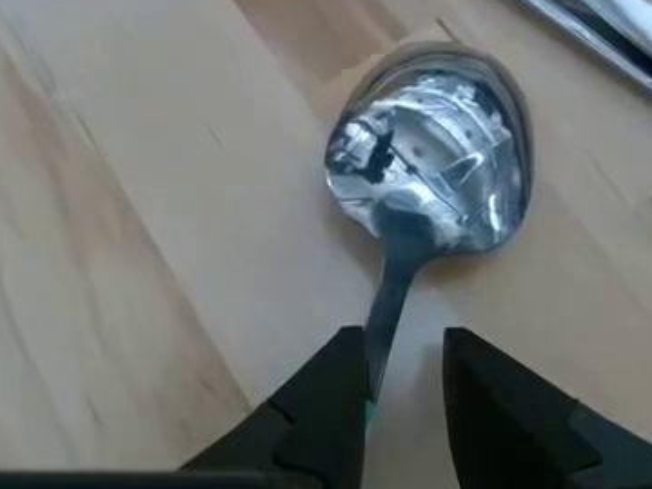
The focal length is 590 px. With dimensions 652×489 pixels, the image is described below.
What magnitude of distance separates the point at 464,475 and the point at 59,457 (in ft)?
0.22

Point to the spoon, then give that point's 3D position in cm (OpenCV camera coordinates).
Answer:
(431, 162), at (1.9, -1.4, 10.4)

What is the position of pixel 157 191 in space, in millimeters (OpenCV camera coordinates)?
(-32, -10, 112)

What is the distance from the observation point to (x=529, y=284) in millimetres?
109

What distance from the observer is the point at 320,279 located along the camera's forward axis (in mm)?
109

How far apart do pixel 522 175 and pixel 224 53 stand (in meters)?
0.06

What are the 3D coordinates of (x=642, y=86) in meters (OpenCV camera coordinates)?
(0.066, -0.033, 0.119)

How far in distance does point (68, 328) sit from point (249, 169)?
0.142 ft

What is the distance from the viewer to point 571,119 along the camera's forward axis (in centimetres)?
11.8

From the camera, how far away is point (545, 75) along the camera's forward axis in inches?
4.73

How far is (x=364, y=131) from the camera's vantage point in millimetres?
106

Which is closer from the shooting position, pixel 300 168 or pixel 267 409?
pixel 267 409

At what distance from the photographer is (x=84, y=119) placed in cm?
11.6

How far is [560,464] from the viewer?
6.0 centimetres

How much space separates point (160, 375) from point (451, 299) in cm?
5.4

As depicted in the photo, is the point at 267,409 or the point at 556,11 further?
the point at 556,11

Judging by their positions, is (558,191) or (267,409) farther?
(558,191)

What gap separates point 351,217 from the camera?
11.2 cm
